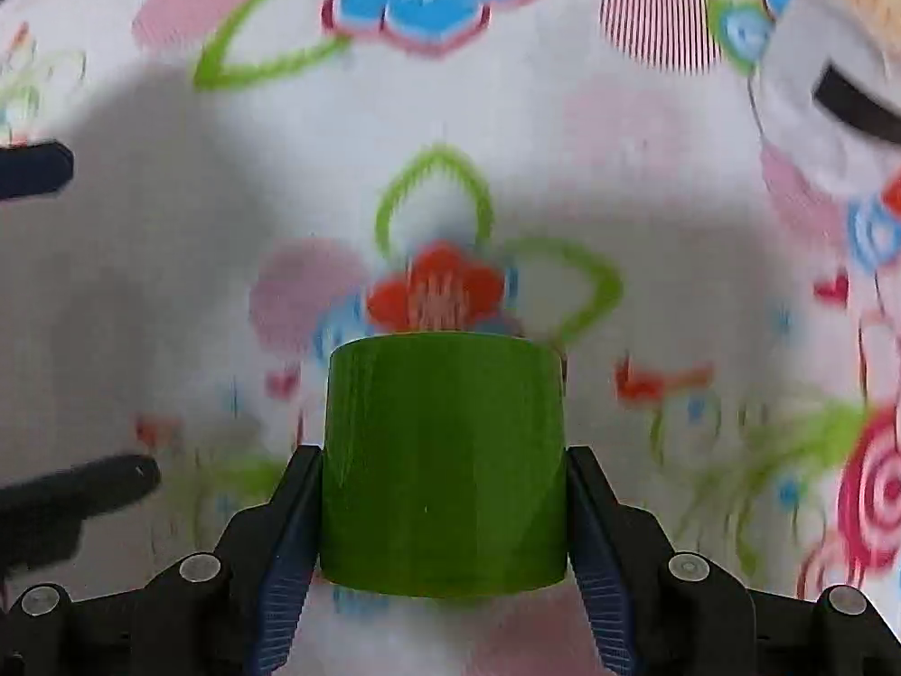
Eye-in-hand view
The width of the green cup is 1.8 inches.
